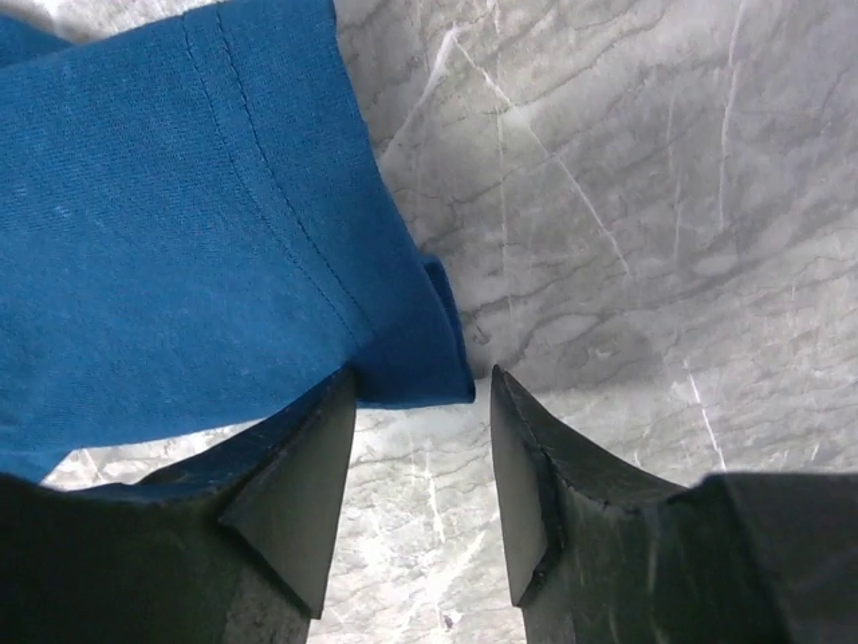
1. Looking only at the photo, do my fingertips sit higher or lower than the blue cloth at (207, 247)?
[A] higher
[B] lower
B
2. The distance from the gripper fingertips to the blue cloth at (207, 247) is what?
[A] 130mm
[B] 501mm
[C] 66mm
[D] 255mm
C
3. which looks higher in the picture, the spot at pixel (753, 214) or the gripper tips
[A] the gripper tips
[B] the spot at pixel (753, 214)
B
